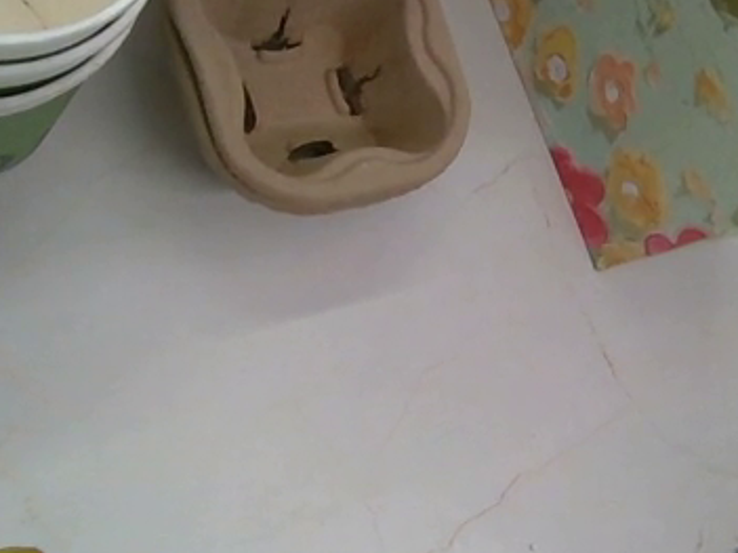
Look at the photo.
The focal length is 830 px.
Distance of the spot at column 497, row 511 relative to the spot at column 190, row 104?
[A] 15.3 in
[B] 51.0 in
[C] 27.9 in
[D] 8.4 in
D
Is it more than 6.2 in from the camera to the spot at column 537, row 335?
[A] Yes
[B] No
A
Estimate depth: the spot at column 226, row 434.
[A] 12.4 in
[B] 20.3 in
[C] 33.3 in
A
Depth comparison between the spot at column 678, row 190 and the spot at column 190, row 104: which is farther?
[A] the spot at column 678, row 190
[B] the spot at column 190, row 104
A
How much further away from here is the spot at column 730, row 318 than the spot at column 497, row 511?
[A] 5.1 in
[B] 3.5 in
B
